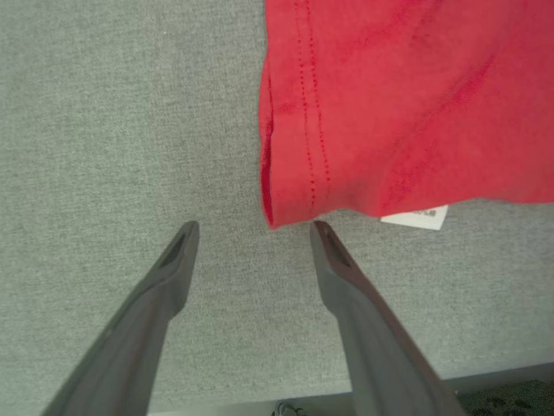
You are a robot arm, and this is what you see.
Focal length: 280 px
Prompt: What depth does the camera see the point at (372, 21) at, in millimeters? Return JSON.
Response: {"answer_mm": 106}

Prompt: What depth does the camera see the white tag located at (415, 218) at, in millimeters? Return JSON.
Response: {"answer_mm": 118}

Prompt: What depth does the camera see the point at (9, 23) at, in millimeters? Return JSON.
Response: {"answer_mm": 114}

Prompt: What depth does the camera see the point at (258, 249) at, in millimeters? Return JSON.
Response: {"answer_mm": 117}

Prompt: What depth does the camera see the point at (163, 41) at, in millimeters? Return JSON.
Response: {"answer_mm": 112}

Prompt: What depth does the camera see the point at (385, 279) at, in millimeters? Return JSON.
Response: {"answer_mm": 121}

